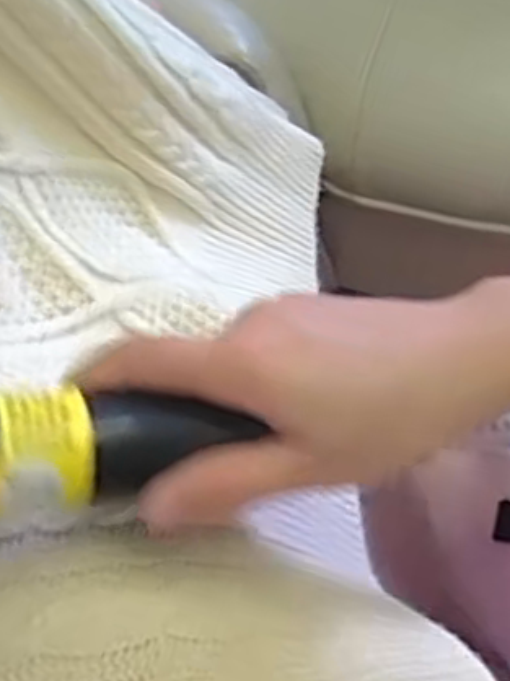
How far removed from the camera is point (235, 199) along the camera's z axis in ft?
1.771

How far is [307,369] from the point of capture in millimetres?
305

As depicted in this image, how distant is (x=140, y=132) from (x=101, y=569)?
23.1cm

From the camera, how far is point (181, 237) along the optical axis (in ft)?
1.674

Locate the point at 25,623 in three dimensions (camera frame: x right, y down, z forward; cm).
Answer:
(-6.9, 8.4, 32.4)

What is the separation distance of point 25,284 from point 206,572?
0.159 m

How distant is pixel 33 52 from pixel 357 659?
0.936 ft

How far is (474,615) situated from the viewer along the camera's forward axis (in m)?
0.628

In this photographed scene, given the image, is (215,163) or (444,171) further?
(444,171)

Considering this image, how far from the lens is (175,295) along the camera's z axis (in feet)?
1.556

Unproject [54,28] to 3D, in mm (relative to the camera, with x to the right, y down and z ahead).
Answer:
(-92, -142, 429)

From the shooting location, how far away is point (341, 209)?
926 mm

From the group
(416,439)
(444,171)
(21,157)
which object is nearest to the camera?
(416,439)

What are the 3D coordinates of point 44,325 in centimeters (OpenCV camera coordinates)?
(-9.0, -0.9, 43.2)

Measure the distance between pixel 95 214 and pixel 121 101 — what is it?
5.7 cm

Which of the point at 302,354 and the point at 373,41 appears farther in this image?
the point at 373,41

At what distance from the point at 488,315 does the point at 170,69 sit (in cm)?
25.3

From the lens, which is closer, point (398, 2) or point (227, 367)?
point (227, 367)

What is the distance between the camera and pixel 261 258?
0.540 meters

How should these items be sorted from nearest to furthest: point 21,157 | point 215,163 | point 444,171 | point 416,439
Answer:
point 416,439
point 21,157
point 215,163
point 444,171

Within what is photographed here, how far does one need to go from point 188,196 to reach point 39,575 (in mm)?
238

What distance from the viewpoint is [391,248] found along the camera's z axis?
0.951 metres

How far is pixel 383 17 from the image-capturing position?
0.862 metres
